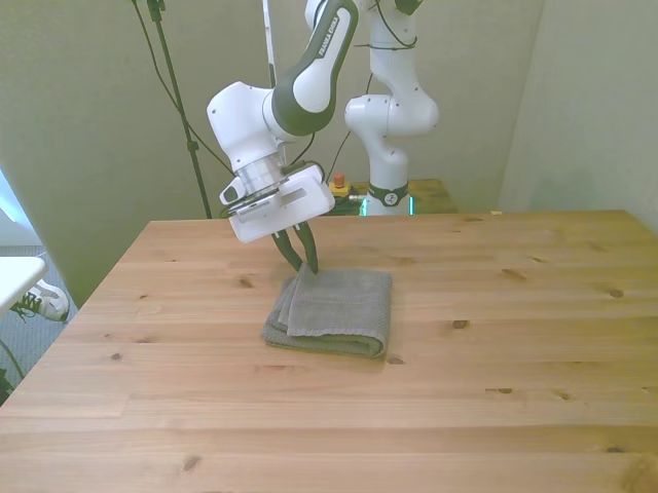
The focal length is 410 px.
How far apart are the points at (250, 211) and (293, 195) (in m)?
0.093
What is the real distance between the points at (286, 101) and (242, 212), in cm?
22.4
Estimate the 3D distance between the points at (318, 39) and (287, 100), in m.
0.117
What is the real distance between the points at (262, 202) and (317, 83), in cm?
22.1
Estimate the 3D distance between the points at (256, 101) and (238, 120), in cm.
6.0
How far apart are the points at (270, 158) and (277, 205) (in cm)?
8.2
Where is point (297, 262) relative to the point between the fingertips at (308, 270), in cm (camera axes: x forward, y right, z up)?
0.0, -2.1, 1.5
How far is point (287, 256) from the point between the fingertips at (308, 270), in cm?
4.9
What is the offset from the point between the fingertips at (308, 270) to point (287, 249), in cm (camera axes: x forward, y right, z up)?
-1.6, -3.9, 4.0
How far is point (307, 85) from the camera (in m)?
0.605
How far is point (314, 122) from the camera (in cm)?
62.3
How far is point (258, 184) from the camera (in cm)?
67.4
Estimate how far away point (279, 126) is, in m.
0.658
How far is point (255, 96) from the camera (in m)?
0.683
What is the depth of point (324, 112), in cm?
62.2
